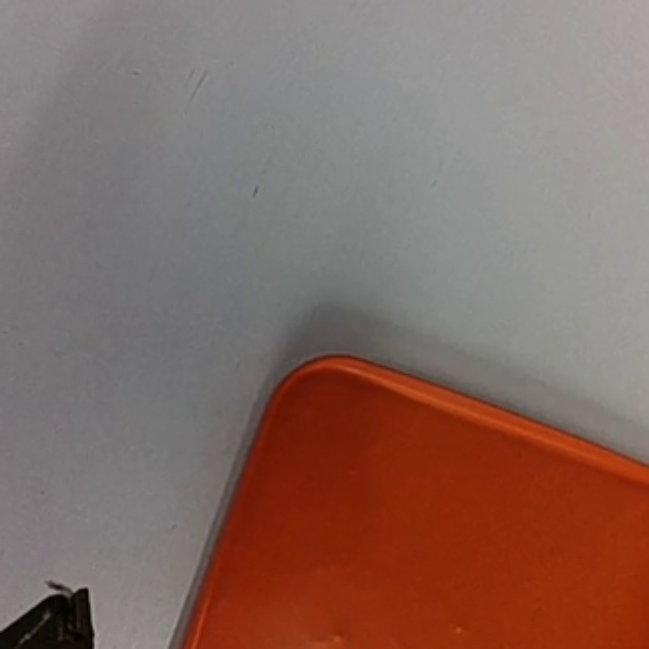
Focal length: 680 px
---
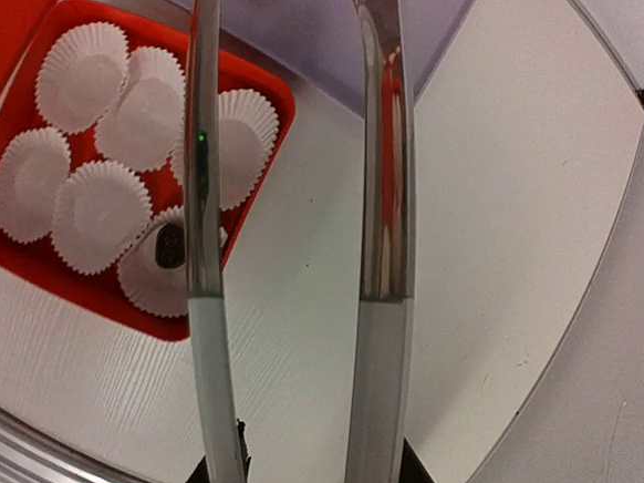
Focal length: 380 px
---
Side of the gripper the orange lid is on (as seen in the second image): left
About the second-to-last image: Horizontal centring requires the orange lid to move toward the left.
